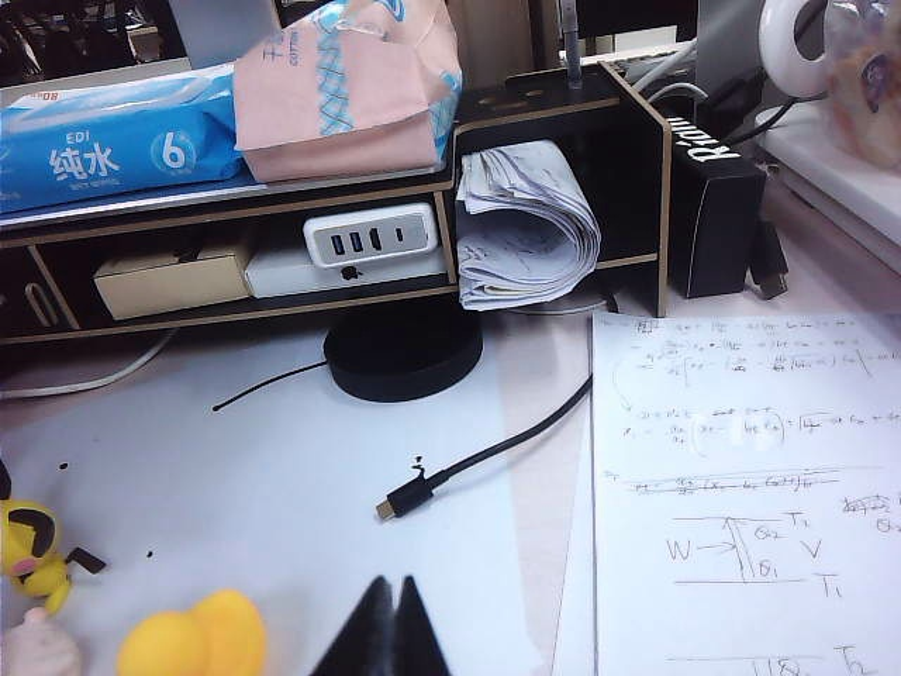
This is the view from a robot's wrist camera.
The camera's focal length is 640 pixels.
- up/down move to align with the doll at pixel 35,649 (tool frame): 134 millimeters down
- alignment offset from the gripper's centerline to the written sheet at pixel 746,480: 132 millimeters to the right, then 120 millimeters down
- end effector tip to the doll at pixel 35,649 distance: 210 millimeters
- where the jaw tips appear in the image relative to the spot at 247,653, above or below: above
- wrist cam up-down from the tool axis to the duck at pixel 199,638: 120 millimeters down
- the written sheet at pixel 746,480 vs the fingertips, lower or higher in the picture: higher
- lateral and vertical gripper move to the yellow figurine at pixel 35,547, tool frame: 162 millimeters to the left, then 124 millimeters down
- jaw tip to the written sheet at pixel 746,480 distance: 231 millimeters
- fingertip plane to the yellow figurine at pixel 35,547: 109 millimeters
